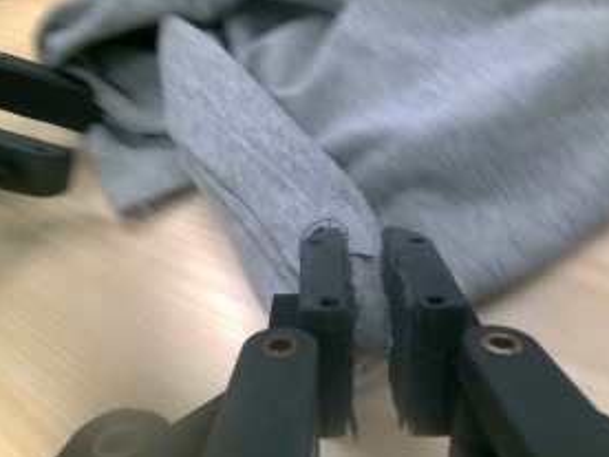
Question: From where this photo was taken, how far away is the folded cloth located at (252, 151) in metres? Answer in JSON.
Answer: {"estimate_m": 0.149}

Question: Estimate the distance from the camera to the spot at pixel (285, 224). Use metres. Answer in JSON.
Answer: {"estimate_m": 0.130}

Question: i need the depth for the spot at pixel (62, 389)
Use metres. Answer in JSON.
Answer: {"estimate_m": 0.156}

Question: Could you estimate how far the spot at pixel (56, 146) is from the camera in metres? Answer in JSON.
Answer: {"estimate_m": 0.181}

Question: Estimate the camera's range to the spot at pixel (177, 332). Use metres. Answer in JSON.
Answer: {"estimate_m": 0.159}

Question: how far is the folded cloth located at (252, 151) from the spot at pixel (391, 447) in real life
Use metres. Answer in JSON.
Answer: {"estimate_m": 0.094}

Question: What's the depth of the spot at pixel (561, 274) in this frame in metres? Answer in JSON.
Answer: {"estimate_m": 0.136}

